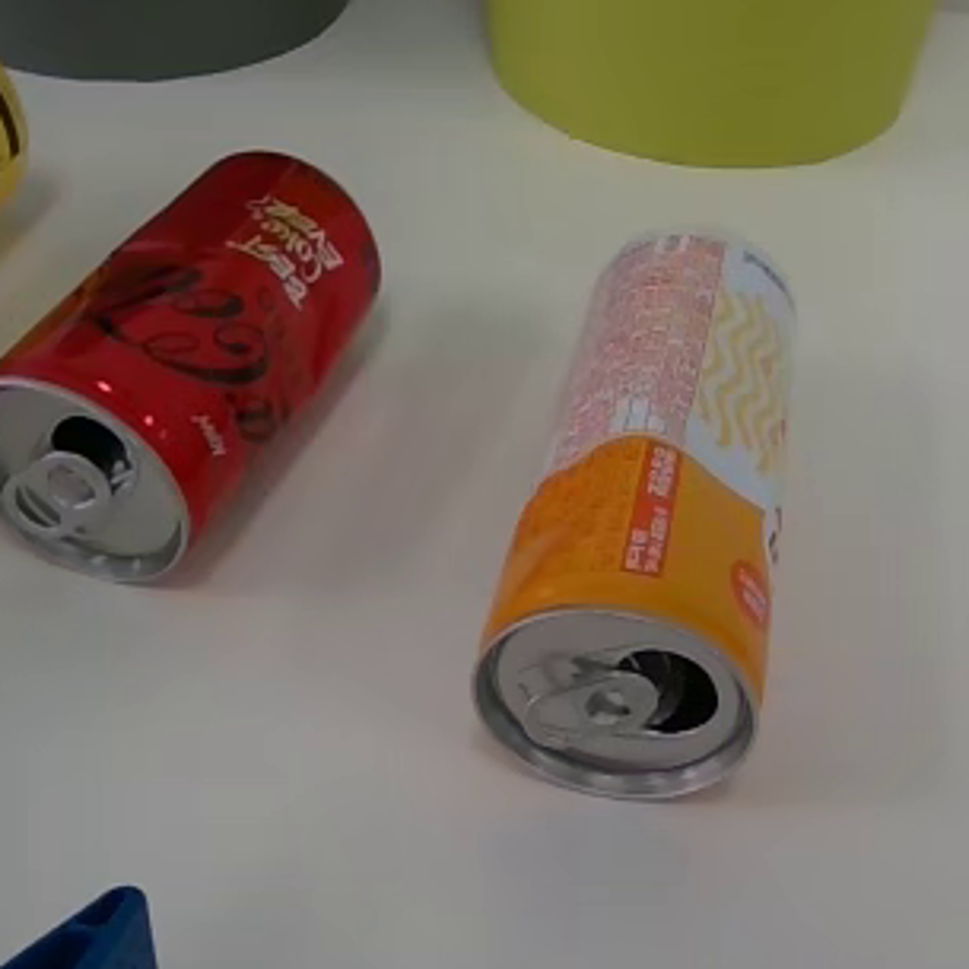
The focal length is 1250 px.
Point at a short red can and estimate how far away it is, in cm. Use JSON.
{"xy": [128, 424], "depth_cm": 24.1}
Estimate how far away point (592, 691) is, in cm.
22.9
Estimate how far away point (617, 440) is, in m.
0.242
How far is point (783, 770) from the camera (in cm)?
25.1
